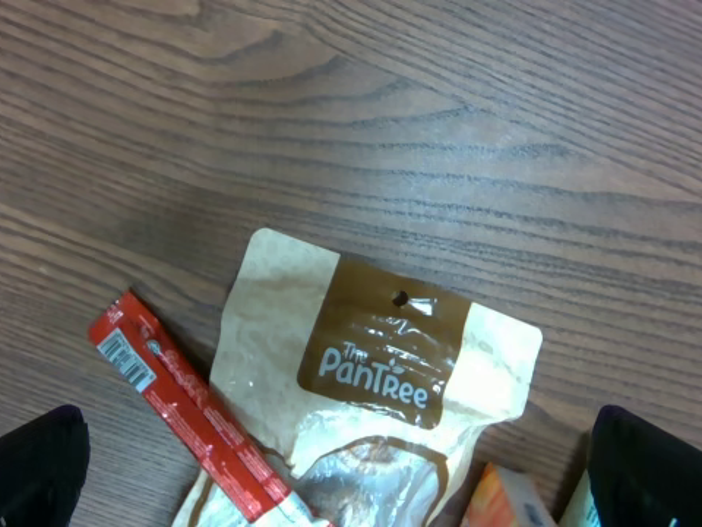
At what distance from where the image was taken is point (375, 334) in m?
0.22

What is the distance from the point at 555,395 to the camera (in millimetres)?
254

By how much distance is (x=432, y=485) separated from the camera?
0.780 ft

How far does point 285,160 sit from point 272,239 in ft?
0.13

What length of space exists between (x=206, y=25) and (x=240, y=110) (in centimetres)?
4.0

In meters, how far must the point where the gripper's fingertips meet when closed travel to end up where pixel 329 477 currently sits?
0.15

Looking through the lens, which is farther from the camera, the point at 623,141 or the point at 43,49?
the point at 623,141

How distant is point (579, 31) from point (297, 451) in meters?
0.24

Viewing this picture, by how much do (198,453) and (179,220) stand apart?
0.369 ft

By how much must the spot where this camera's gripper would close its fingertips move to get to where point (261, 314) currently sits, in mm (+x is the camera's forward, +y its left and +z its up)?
(127, 37, 10)

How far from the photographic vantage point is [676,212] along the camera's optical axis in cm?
24.2

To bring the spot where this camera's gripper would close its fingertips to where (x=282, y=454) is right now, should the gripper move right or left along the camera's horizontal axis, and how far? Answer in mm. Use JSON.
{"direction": "left", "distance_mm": 28}

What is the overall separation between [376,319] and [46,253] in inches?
6.47

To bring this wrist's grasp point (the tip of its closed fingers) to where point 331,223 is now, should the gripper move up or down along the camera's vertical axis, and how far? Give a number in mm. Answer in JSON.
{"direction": "up", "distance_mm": 54}

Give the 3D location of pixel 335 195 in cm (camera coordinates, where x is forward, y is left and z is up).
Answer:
(23.0, 0.8, 3.3)

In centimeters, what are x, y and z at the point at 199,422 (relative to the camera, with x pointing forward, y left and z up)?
(22.2, 7.2, -7.6)

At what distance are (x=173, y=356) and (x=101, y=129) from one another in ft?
0.37

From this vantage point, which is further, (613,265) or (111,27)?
(613,265)

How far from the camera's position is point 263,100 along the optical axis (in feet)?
0.72

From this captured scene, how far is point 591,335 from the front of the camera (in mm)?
250

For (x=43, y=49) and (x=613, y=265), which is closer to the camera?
(x=43, y=49)

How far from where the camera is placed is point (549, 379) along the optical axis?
9.93 inches

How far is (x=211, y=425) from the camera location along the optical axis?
22.2 centimetres

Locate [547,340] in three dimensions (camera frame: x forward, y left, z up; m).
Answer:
(0.249, -0.101, -0.040)

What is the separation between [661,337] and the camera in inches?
9.94
